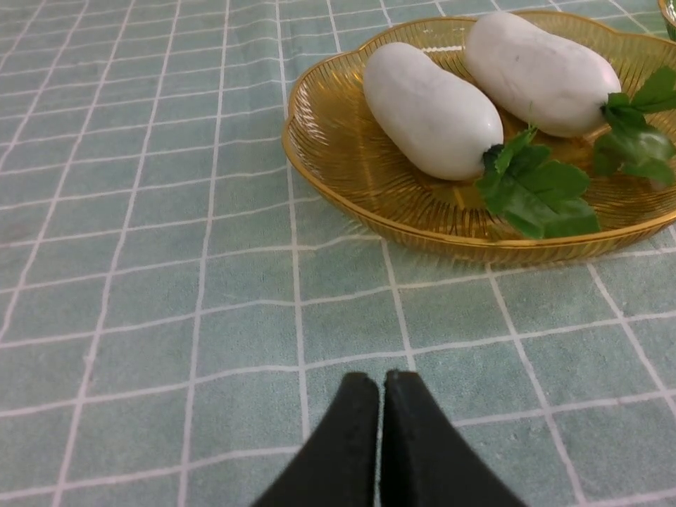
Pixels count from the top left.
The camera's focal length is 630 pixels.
Point <146, 274> or point <363, 77>, farther from camera?
Answer: point <363, 77>
Point <463, 348> or point <134, 210>, farther from camera?
Answer: point <134, 210>
Depth to point <57, 294>, please. Write numbers in words.
Answer: thirty-three centimetres
How far is point <463, 348> away from point <465, 122>? Write numbers in words.
Answer: twelve centimetres
I need to know if point <465, 122> is closer than 71 centimetres to the camera.
Answer: yes
Under 20 centimetres from the camera, point <429, 67>?
Answer: no
How far is point <134, 210> located from point <146, 274>? Write numbers in words.
Answer: six centimetres
